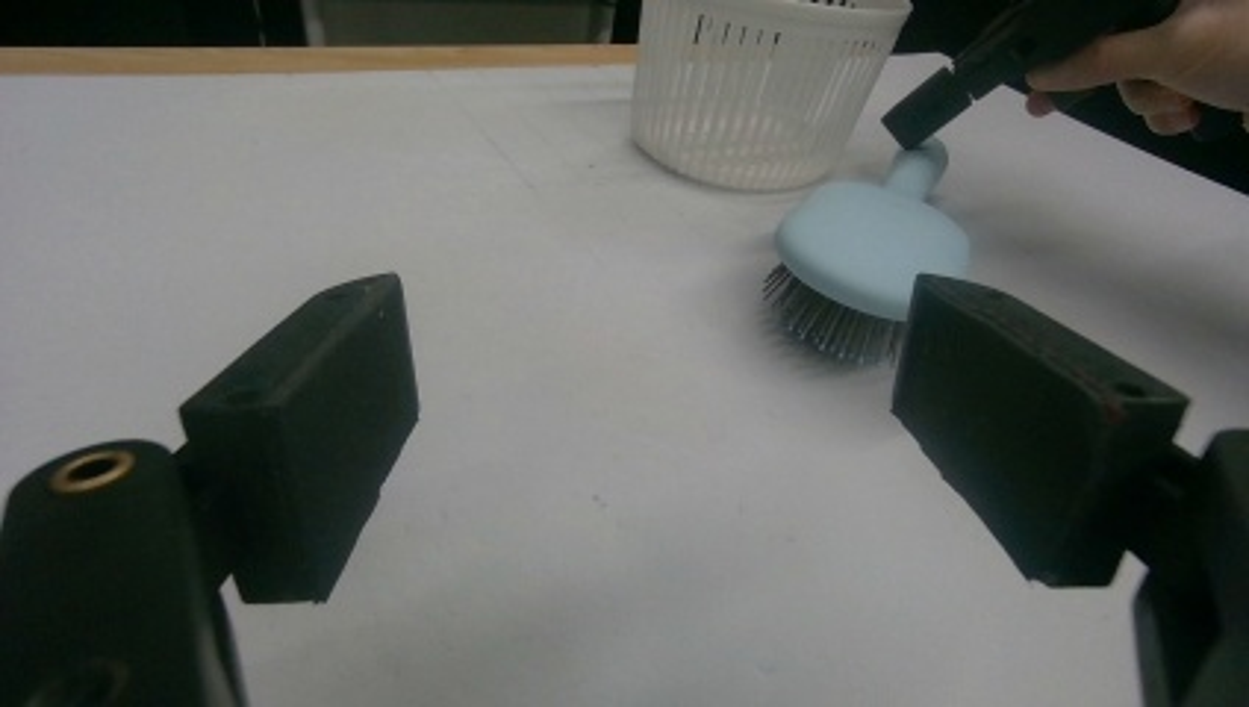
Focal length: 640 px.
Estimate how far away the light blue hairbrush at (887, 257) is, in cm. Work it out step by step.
Real size ~ 8.1 cm
Edge pixels: (774, 308), (957, 227)
Apparent size = sqrt((957 - 774)**2 + (308 - 227)**2) = 200 px
Depth = focal length * real size / apparent size = 640 * 8.1 / 200 = 25.9 cm
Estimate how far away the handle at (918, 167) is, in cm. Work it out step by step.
Real size ~ 2.5 cm
Edge pixels: (896, 156), (938, 177)
Apparent size = sqrt((938 - 896)**2 + (177 - 156)**2) = 47 px
Depth = focal length * real size / apparent size = 640 * 2.5 / 47 = 34.0 cm
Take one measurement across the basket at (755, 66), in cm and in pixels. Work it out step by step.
Real size ~ 12.0 cm
Edge pixels: (634, 95), (867, 95)
Apparent size = 867 - 634 = 233 px
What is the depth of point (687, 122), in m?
0.321
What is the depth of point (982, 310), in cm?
8.6
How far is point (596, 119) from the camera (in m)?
0.387
